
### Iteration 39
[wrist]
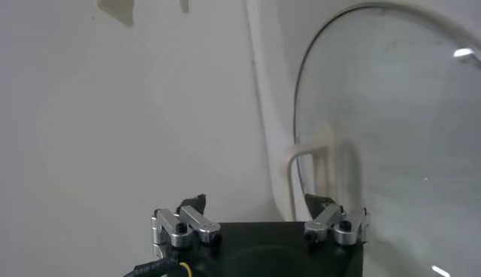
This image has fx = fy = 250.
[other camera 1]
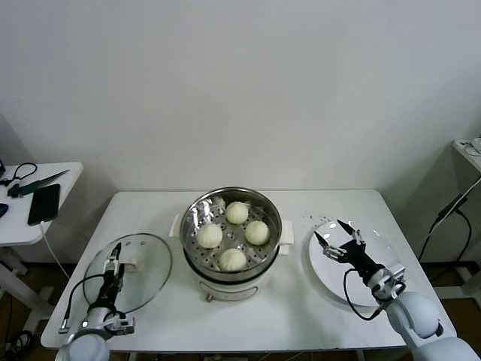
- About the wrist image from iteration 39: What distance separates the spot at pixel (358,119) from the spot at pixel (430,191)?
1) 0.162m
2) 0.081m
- 2

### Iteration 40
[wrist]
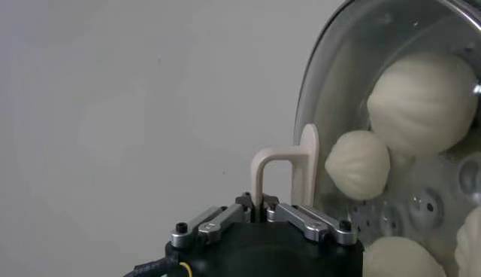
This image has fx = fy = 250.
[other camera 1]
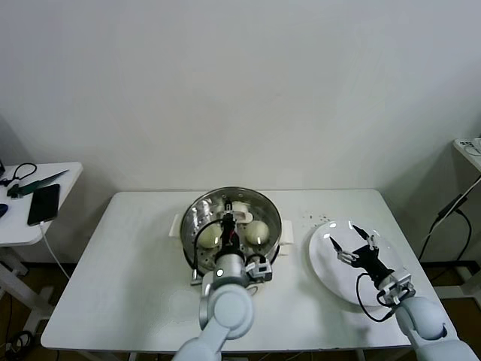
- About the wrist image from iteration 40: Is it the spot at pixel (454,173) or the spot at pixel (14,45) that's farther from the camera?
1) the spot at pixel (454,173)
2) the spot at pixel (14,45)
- 2
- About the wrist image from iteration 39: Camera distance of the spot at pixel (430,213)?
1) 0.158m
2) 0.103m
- 1
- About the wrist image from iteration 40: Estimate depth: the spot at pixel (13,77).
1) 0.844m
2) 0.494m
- 2
